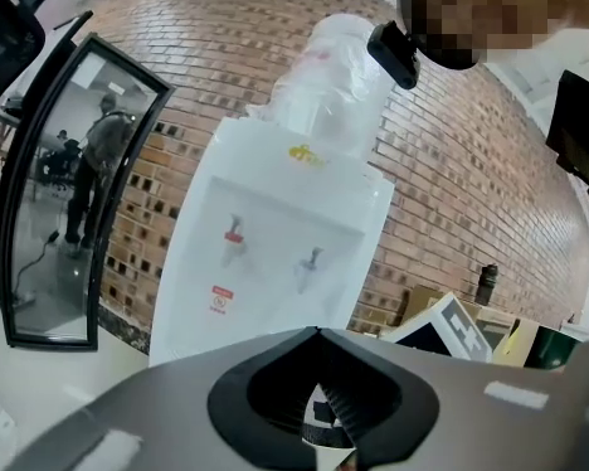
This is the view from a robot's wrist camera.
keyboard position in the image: Not in the image.
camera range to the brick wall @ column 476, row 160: 695 mm.
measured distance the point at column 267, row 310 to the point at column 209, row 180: 205 mm.
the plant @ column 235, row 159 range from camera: Not in view.
